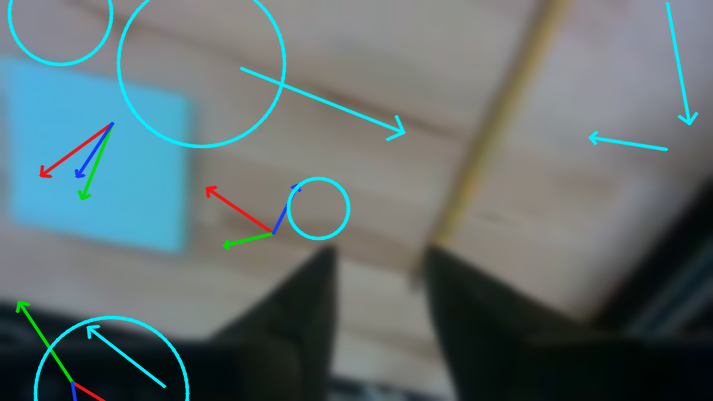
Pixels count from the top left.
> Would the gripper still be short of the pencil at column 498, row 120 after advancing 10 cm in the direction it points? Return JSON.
{"value": false}
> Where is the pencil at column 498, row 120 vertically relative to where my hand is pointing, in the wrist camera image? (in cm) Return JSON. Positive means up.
{"up_cm": 3}
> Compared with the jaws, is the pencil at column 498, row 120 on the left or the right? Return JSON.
{"value": "right"}
